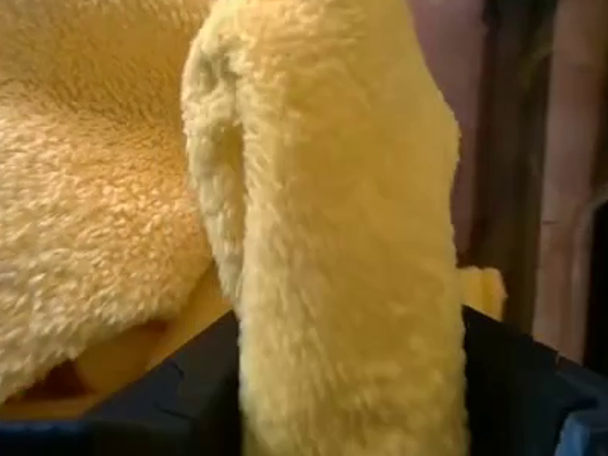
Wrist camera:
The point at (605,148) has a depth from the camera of 214 millimeters.
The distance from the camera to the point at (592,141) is 213 millimeters.
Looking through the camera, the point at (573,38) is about 207 millimeters away.
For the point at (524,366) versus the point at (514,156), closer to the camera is the point at (524,366).
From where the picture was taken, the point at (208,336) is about 83 millimeters away.
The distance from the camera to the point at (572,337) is 220 millimeters.
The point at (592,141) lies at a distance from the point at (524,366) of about 179 millimeters.
